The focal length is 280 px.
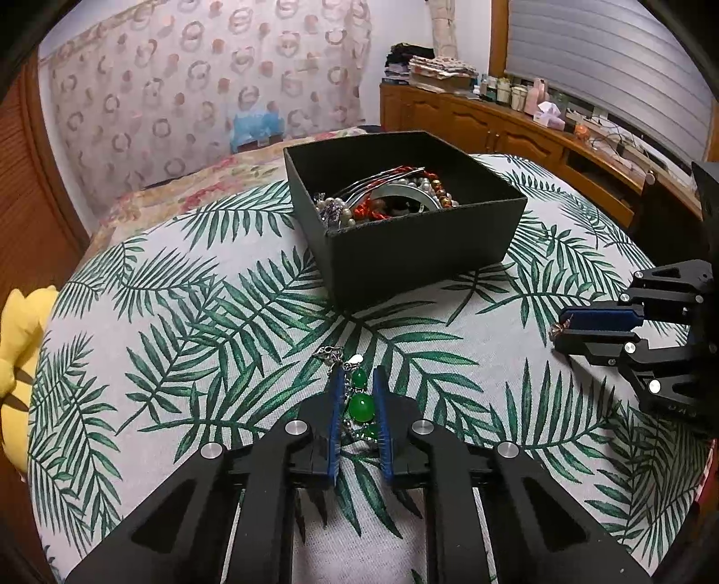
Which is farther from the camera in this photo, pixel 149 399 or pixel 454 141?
pixel 454 141

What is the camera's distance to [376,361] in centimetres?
13.7

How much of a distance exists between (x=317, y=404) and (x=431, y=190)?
154mm

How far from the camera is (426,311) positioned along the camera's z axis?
0.156m

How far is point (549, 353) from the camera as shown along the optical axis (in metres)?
0.136

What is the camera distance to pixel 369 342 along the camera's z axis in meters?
0.144

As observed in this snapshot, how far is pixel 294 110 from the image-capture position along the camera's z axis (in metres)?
1.557

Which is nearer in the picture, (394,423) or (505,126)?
(394,423)

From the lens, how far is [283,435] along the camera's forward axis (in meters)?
0.071

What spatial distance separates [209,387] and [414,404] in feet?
0.346

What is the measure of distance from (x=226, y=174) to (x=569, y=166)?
147.3 cm

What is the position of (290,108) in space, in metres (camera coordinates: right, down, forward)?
(-0.483, -1.390, 1.535)

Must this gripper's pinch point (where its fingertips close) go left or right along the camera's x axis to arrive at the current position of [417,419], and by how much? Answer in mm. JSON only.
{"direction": "right", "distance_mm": 19}

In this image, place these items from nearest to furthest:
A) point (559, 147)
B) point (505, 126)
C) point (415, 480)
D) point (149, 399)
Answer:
point (415, 480) < point (149, 399) < point (559, 147) < point (505, 126)

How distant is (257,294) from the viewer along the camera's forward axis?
0.543 ft

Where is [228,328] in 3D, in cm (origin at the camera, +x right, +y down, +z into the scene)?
(-7.7, 1.3, 15.0)

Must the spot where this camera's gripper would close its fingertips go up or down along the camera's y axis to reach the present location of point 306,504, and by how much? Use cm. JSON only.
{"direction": "down", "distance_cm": 4.9}

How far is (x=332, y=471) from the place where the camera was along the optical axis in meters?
0.064

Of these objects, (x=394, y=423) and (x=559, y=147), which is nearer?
(x=394, y=423)

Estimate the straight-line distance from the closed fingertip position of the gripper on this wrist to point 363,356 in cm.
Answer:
1.3

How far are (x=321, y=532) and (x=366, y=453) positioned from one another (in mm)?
42

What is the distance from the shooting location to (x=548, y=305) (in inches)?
6.22

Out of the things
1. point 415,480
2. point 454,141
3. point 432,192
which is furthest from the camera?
point 454,141

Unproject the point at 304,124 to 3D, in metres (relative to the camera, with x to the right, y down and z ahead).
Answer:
(-0.393, -1.310, 1.655)

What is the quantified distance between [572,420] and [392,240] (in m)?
0.140

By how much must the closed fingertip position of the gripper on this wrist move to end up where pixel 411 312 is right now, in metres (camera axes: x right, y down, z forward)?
(0.030, -0.031, 0.025)

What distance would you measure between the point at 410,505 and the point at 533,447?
0.219 ft
